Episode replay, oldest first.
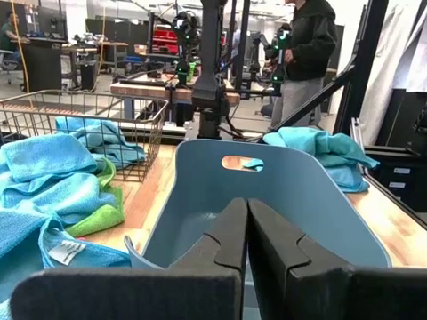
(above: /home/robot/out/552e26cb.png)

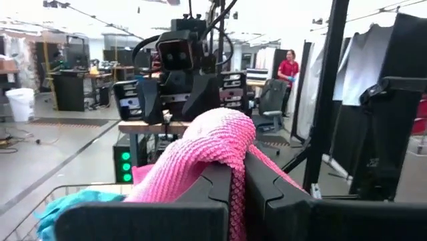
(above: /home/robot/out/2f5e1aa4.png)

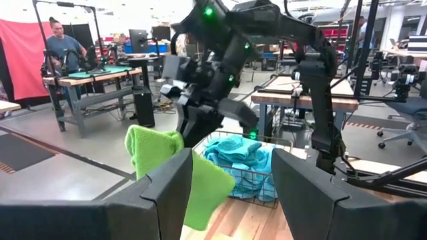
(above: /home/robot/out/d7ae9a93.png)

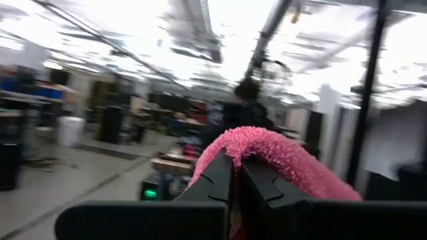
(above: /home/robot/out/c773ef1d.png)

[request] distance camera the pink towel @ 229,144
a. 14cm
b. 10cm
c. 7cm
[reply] b
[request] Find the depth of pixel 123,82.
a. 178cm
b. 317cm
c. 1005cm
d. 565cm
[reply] d
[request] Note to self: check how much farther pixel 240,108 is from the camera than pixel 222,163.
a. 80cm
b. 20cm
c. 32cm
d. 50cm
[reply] c
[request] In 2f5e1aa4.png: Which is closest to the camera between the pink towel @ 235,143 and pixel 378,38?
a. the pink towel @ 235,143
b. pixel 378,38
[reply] a
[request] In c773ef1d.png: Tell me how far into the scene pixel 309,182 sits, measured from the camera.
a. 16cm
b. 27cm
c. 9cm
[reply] c
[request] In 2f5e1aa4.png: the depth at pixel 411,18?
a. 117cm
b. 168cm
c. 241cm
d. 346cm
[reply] b
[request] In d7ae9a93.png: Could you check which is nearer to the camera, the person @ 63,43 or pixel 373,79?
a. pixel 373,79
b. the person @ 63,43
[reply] a
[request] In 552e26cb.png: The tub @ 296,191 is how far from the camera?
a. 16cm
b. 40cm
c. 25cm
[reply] b
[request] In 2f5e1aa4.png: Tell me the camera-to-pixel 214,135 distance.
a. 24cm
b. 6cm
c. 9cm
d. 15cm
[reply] c
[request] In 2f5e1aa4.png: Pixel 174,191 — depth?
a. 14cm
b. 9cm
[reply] b
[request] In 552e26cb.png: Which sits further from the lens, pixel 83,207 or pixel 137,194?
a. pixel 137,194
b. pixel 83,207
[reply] a
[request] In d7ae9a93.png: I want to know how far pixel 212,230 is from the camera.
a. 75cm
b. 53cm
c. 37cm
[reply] b
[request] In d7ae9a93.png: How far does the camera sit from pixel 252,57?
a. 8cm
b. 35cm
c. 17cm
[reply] b
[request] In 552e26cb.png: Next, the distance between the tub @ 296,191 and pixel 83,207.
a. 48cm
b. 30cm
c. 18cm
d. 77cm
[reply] b
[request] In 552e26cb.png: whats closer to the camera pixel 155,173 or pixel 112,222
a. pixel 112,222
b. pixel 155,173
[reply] a
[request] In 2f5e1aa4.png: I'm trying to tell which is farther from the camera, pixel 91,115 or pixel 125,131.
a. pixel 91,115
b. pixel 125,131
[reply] a
